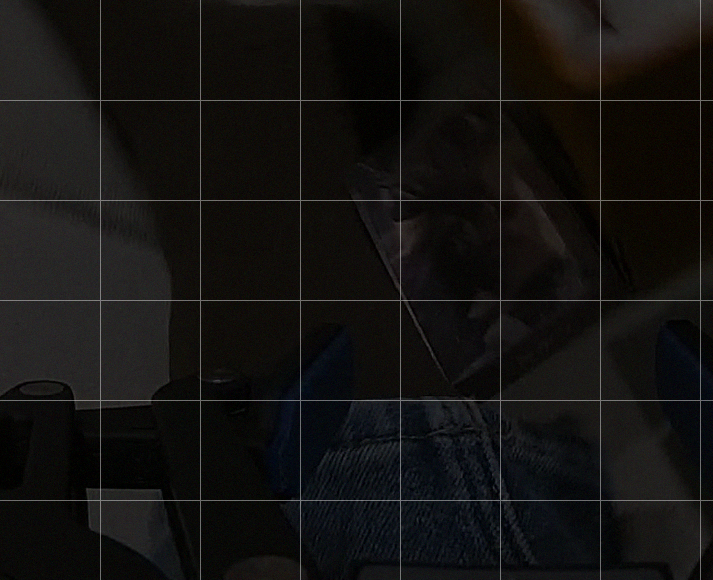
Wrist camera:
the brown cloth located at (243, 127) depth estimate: 28.5 cm.
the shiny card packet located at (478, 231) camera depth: 24.0 cm.
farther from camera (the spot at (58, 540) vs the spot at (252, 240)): The spot at (252, 240).
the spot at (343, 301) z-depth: 25.2 cm.
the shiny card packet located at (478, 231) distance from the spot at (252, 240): 7.4 cm.
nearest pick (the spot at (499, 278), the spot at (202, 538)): The spot at (202, 538).
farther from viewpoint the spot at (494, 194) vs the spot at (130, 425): The spot at (494, 194).
